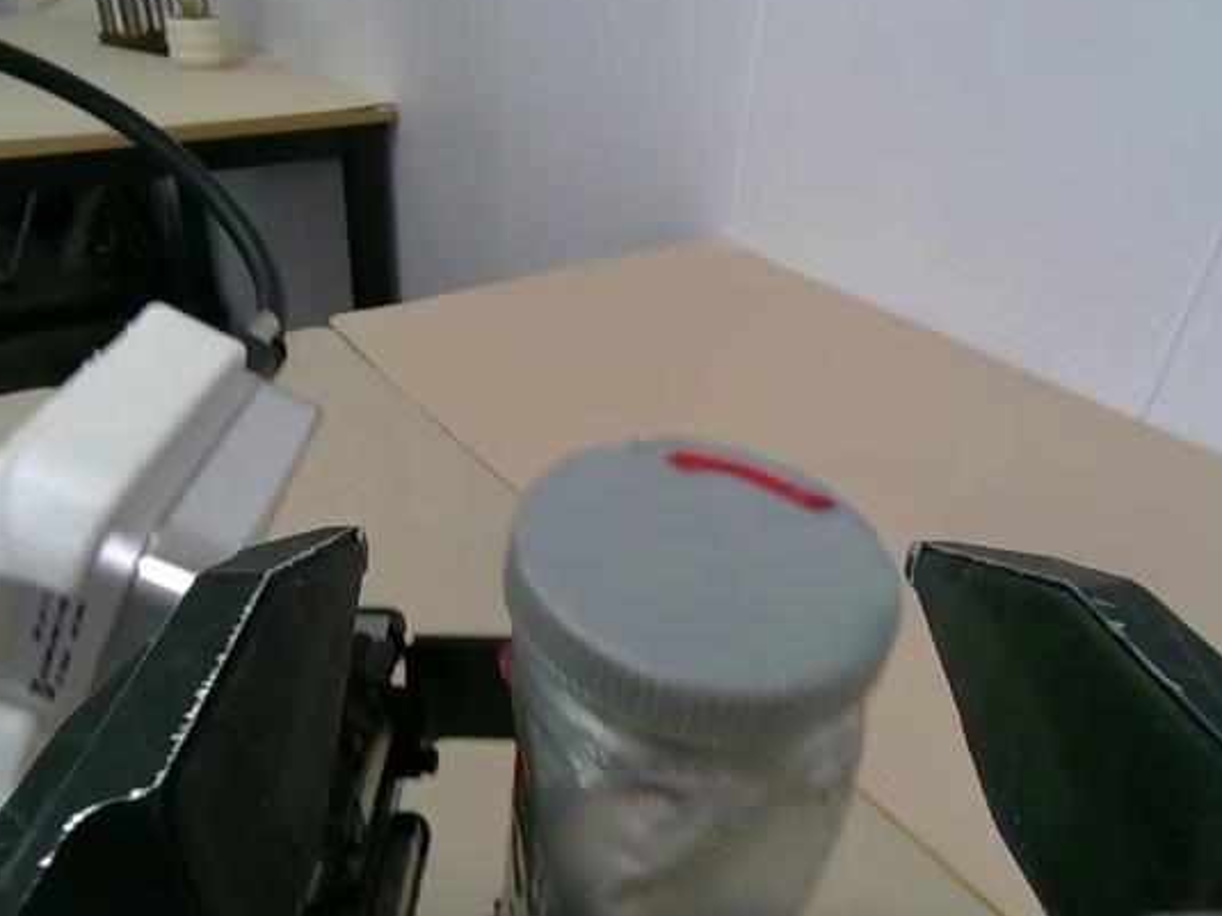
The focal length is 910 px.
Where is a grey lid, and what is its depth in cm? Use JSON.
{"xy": [704, 592], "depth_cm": 8.1}
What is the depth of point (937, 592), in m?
0.092
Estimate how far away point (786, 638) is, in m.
0.081
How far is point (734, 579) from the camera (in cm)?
8.4
